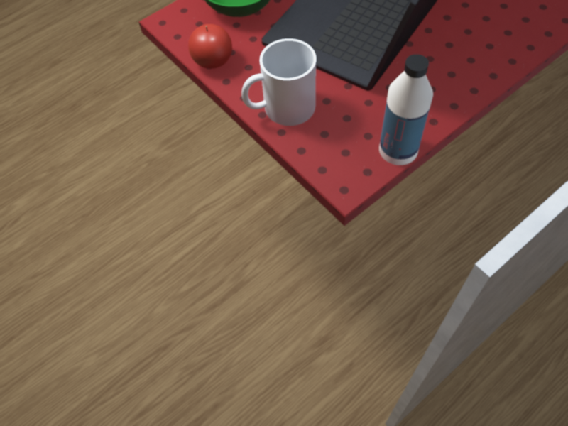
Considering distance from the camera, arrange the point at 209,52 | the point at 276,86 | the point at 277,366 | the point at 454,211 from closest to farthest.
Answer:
the point at 276,86
the point at 209,52
the point at 277,366
the point at 454,211

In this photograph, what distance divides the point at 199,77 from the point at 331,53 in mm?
233

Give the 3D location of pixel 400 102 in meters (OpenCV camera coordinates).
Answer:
(0.158, -0.150, 0.794)

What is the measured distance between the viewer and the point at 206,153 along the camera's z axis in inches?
71.74

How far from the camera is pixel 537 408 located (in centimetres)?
140.0

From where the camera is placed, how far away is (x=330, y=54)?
1.01 metres

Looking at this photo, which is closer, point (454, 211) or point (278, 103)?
point (278, 103)

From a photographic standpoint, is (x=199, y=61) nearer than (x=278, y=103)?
No

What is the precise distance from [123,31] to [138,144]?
52.5 centimetres

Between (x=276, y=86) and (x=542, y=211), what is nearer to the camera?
(x=542, y=211)

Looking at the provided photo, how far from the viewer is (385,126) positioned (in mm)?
856

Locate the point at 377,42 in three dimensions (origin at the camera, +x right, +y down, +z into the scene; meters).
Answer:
(0.163, -0.298, 1.024)

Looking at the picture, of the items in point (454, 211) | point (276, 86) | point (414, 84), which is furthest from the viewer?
point (454, 211)

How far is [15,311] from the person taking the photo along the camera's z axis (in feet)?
5.18

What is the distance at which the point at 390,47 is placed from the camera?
0.88 metres

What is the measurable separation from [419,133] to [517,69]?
28.0cm

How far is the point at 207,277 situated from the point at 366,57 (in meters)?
0.82

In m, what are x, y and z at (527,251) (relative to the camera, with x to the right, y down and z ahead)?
(0.293, 0.047, 0.706)

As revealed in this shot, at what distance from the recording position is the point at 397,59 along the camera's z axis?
1019 millimetres

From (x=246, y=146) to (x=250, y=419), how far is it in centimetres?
82.0

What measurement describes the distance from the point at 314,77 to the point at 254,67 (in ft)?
0.54

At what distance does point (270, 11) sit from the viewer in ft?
3.58

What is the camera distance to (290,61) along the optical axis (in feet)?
3.09
